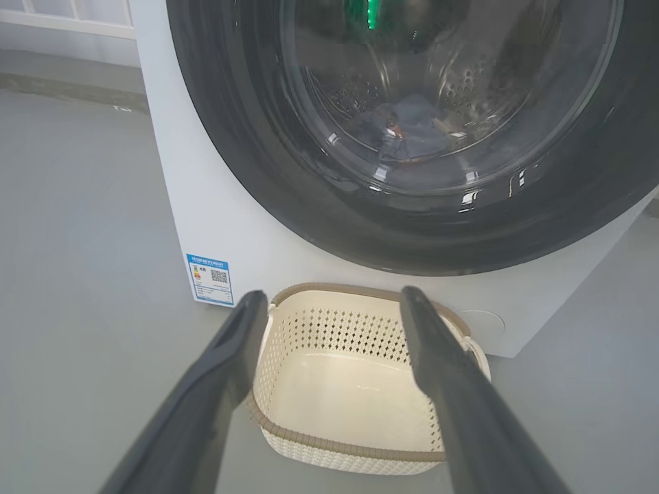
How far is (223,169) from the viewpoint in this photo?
0.41 meters

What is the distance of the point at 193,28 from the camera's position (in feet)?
0.97

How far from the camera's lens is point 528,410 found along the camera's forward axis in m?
0.53

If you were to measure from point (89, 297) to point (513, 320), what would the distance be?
2.359ft

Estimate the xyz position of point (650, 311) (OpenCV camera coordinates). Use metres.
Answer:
(0.762, 0.155, 0.747)

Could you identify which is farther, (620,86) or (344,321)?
(344,321)

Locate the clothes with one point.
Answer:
[408,134]

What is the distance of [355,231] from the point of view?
0.41 meters

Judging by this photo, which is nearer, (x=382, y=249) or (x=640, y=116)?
(x=640, y=116)

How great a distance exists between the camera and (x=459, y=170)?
0.41 m

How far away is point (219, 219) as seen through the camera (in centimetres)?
46.7

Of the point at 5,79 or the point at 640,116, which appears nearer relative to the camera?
the point at 640,116

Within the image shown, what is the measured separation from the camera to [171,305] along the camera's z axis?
0.60 meters

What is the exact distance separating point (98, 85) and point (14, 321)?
0.72 metres

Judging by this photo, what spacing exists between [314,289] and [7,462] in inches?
17.33

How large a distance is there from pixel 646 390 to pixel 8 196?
1.35 meters

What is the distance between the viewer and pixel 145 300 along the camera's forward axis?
0.60m

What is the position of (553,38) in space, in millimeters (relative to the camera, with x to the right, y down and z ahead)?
(225, -210, 315)
